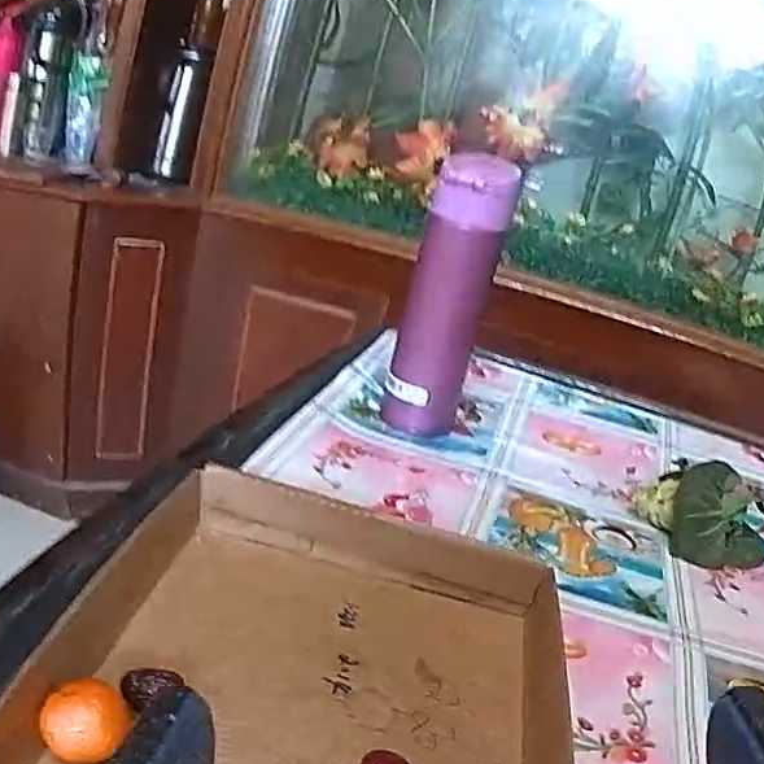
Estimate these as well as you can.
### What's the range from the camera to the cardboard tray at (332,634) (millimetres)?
Somewhere near 389 mm.

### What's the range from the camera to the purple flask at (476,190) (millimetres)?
Somewhere near 565 mm.

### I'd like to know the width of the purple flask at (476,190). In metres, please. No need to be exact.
About 0.06 m, judging by the image.

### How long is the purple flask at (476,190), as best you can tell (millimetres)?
It's about 228 mm long.

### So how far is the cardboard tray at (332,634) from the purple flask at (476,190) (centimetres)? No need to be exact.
I'd say 35 cm.

